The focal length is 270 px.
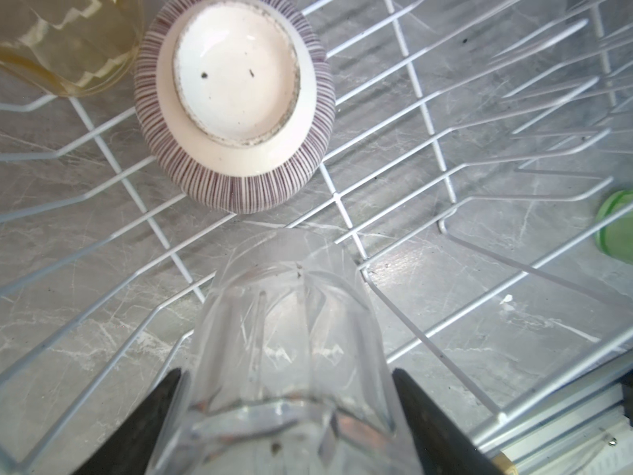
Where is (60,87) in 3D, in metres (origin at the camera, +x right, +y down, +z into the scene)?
(-0.131, -0.072, 0.121)

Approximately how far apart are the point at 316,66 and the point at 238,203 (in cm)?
7.2

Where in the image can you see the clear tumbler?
(287, 329)

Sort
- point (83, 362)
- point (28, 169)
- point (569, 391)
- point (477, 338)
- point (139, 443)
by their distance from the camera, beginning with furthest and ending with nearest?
1. point (569, 391)
2. point (477, 338)
3. point (83, 362)
4. point (28, 169)
5. point (139, 443)

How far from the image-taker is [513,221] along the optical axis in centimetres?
25.8

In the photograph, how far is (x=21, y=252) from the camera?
0.512 ft

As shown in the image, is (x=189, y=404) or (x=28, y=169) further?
(x=28, y=169)

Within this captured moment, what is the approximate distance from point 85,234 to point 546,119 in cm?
37.0

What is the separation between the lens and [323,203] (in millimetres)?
200

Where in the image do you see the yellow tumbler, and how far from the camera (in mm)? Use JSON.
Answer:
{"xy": [51, 40], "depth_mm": 97}

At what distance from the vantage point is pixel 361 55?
0.19 meters

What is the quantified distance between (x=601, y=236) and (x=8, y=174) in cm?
47.9

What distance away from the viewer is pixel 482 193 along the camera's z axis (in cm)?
24.4

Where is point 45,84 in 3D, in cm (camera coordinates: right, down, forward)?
(-13.4, -7.1, 11.6)

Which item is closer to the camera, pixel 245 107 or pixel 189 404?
pixel 189 404

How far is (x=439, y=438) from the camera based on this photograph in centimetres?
6.9

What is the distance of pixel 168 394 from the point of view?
7.7cm

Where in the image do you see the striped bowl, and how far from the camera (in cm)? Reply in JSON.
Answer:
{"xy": [233, 103], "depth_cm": 10.7}

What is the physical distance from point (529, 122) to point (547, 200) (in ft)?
0.23

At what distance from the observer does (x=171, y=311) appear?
189mm
